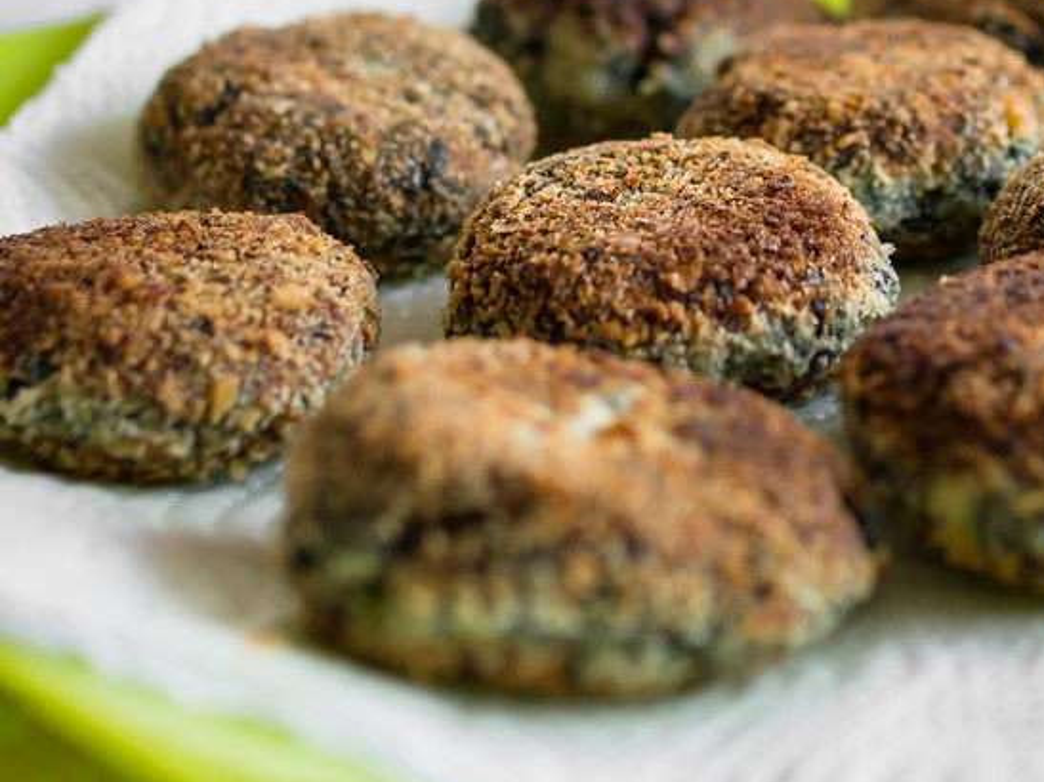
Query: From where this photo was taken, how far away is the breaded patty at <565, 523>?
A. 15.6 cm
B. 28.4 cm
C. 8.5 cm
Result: B
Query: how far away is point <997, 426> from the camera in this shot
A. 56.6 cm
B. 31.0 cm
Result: B
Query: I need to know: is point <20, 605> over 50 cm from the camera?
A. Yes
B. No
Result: B
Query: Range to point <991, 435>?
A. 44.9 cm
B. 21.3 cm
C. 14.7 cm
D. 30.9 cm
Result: D
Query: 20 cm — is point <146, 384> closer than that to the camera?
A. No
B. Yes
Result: A
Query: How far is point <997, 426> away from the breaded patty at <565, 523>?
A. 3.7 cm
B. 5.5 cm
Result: B
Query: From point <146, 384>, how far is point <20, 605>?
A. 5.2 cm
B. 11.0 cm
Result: A
